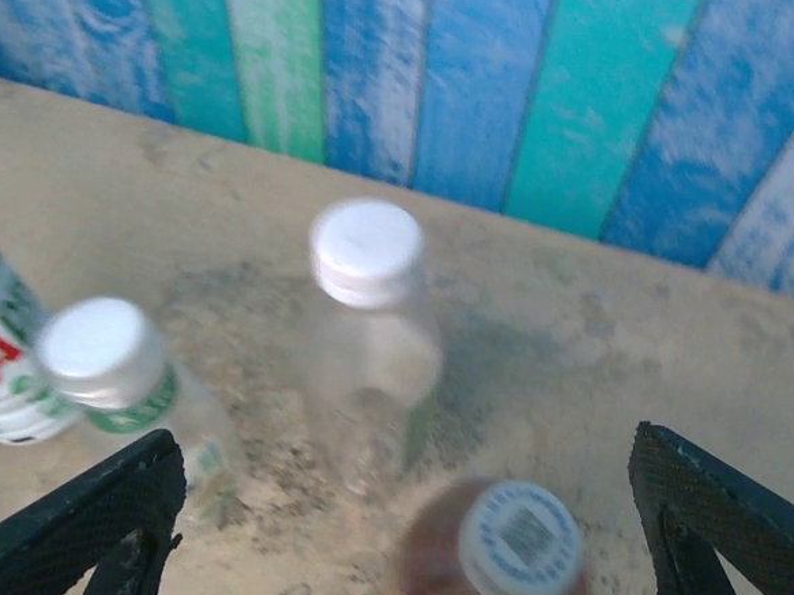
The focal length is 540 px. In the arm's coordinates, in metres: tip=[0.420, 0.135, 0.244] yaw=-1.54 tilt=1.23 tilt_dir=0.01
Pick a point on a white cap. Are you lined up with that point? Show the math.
White cap: at (520, 542)
Where the gripper would land if lowered straight down: below the picture
Error right in the picture ≈ 0.033 m
Error up in the picture ≈ 0.003 m
Picture right, in the arm's axes = (cos(yaw), sin(yaw)) = (cos(-1.54), sin(-1.54)) = (0.031, -1.000)
Picture up, in the arm's axes = (-sin(yaw), cos(yaw)) = (1.000, 0.031)
Move = error right · picture right + error up · picture up = 0.033 · (0.031, -1.000) + 0.003 · (1.000, 0.031) = (0.004, -0.033) m
New position = tip + move = (0.420, 0.135) + (0.004, -0.033) = (0.424, 0.102) m
Distance to move = √(0.004² + (-0.033)²) = 0.033 m
Lined up (within 0.02 m)? 0.033 ≥ 0.02, so no
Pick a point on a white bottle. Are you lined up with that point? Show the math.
White bottle: at (100, 351)
Where the gripper would land if lowered straight down: below the picture
Error right in the picture ≈ -0.113 m
Error up in the picture ≈ 0.074 m
Picture right, in the arm's axes = (cos(yaw), sin(yaw)) = (cos(-1.54), sin(-1.54)) = (0.031, -1.000)
Picture up, in the arm's axes = (-sin(yaw), cos(yaw)) = (1.000, 0.031)
Move = error right · picture right + error up · picture up = -0.113 · (0.031, -1.000) + 0.074 · (1.000, 0.031) = (0.070, 0.115) m
New position = tip + move = (0.420, 0.135) + (0.070, 0.115) = (0.490, 0.250) m
Distance to move = √(0.070² + 0.115²) = 0.135 m
Lined up (within 0.02 m)? 0.135 ≥ 0.02, so no
